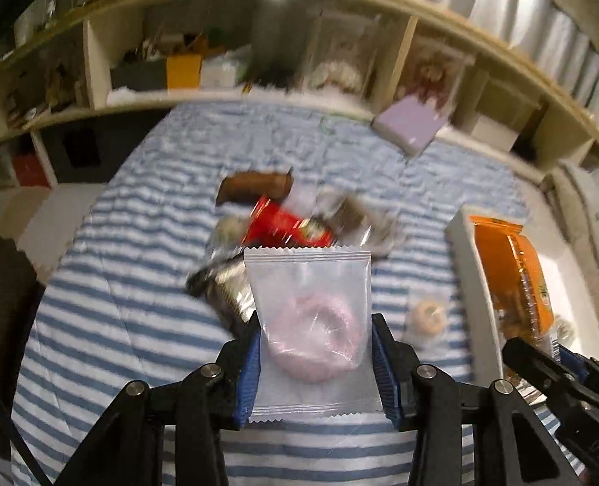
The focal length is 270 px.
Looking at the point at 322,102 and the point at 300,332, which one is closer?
the point at 300,332

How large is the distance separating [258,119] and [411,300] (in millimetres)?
369

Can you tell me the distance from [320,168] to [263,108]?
19.3cm

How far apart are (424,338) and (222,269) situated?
0.693 ft

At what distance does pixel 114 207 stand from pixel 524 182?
887 millimetres

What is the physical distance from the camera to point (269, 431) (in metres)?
0.166

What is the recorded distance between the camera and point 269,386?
3.97 inches

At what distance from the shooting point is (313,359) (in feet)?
0.324

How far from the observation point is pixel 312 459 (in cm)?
15.6

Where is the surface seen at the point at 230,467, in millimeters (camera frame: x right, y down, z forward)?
(-56, 168, 143)

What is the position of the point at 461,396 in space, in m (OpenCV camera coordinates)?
(0.050, 0.048, 0.062)

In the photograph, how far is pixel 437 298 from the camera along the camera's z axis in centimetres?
27.7

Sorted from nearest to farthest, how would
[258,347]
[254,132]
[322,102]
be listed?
[258,347], [254,132], [322,102]

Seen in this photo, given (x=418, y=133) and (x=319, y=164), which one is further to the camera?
(x=418, y=133)

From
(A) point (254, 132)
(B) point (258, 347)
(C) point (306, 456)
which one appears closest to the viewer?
(B) point (258, 347)

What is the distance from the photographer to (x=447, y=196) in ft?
1.276

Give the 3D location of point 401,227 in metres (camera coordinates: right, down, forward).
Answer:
(0.130, -0.020, 0.323)

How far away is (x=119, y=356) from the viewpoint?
17.3 cm

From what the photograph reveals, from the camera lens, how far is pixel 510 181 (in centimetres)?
46.8

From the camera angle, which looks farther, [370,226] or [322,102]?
[322,102]

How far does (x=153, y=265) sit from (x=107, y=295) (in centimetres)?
5.6

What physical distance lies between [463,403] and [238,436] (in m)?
0.171

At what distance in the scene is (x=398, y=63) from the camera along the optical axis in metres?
0.395
